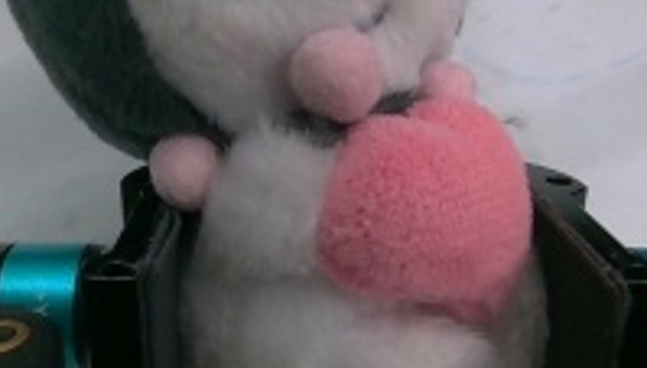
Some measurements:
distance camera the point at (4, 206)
Approx. 14.8 cm
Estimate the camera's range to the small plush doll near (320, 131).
Approx. 6.2 cm
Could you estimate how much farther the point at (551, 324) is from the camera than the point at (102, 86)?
Approx. 2.0 cm
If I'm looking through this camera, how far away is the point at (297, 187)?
Approx. 6.1 cm
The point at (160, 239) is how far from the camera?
Approx. 7.7 cm
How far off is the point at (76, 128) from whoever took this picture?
Approx. 15.4 cm
